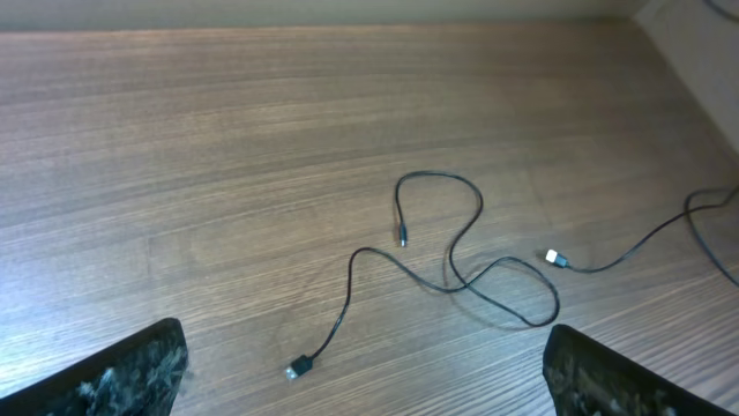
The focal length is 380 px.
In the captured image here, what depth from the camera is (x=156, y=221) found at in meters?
0.379

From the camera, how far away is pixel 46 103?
402 millimetres

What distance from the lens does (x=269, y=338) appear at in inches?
14.18

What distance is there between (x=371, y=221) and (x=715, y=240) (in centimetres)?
55.1

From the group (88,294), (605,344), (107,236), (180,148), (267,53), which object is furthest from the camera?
(267,53)

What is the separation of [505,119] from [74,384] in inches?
23.34

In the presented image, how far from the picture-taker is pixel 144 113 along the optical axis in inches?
16.73

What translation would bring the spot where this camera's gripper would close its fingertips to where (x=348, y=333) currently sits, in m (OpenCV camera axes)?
(-0.022, 0.092, 0.285)

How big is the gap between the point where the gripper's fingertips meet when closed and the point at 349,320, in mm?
302

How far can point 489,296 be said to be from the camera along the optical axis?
1.435 feet

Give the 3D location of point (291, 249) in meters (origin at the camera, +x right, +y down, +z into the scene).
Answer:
(-0.085, 0.043, 0.402)

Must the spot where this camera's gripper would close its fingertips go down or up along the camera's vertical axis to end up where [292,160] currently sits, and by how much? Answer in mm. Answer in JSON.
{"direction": "up", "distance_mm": 92}

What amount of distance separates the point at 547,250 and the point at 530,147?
0.163 m

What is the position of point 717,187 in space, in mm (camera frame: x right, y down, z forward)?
(593, -36, 631)

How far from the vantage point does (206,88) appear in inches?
18.09

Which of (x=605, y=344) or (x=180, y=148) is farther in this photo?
(x=605, y=344)

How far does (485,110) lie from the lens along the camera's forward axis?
0.568 meters

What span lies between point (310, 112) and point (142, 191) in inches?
8.44

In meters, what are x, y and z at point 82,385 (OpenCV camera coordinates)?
(-0.048, 0.029, 0.062)

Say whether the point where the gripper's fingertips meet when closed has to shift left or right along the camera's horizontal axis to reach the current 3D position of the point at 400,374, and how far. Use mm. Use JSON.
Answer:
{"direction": "right", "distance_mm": 31}

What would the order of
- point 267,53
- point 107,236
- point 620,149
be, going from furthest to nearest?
1. point 620,149
2. point 267,53
3. point 107,236

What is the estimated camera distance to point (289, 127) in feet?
1.528

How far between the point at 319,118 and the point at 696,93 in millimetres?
763

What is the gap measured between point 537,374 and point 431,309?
0.457 ft

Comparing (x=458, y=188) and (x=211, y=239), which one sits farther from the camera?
(x=458, y=188)

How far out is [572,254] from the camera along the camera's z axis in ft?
1.618

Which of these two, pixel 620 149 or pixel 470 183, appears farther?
pixel 620 149
